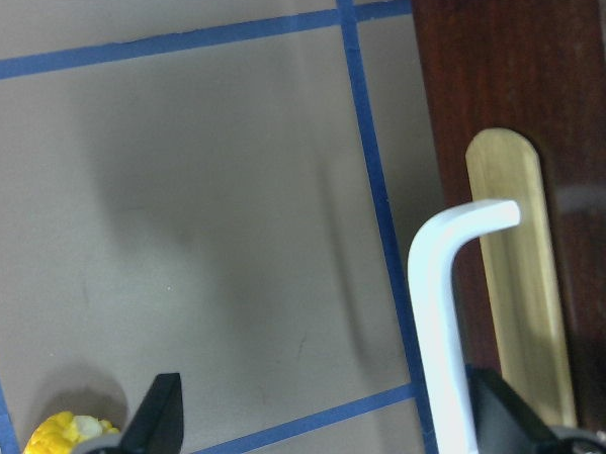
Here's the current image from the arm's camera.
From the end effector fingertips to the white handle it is 2.6 in.
